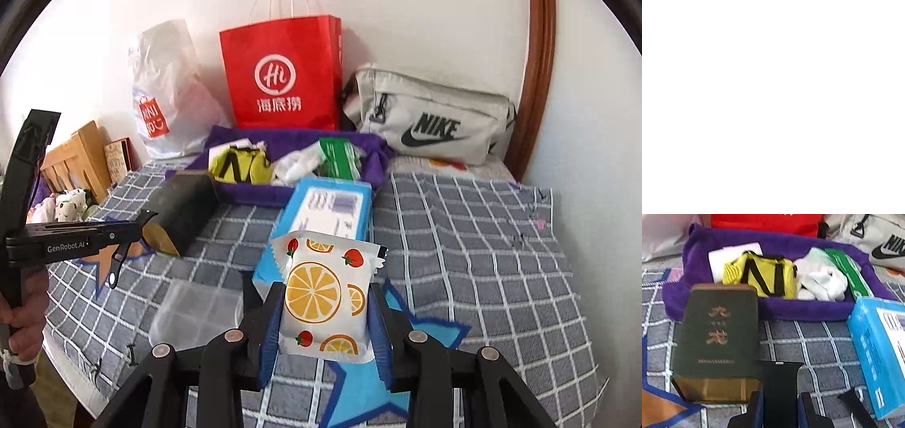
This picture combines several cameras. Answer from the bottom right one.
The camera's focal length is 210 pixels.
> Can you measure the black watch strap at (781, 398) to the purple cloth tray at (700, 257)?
291 millimetres
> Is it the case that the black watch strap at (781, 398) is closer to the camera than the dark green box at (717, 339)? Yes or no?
yes
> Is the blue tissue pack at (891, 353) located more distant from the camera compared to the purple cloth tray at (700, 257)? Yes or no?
no
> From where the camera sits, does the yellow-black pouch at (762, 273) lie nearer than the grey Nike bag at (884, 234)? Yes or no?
yes
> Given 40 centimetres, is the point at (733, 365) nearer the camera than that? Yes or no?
yes
